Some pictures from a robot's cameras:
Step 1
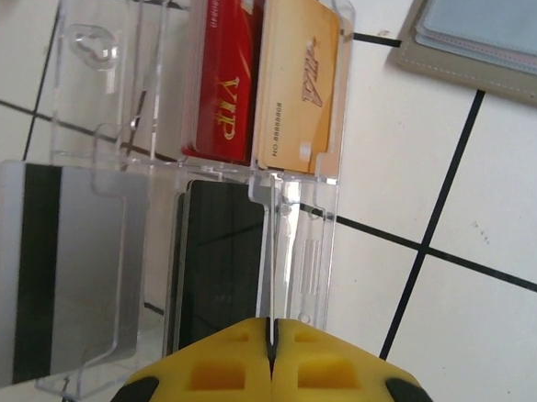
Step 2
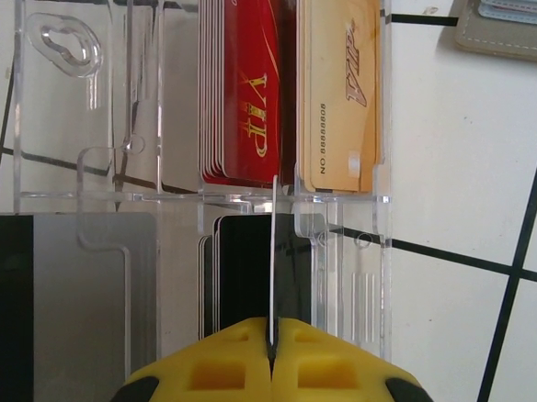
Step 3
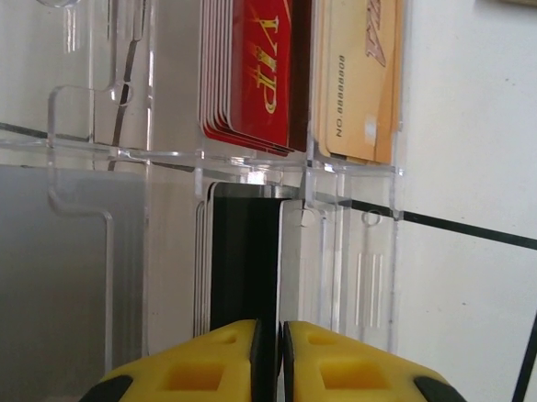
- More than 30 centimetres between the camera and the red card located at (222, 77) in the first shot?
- no
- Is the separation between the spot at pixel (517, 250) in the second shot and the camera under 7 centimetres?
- no
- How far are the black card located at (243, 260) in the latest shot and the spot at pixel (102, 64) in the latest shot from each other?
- 15 centimetres
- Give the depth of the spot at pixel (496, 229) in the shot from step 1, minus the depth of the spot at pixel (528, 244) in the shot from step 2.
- 3 centimetres
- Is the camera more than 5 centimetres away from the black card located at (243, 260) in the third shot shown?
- yes
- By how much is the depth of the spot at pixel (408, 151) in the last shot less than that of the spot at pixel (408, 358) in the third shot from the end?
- 4 centimetres
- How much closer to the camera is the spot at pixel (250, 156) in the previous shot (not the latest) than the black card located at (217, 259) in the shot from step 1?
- 5 centimetres
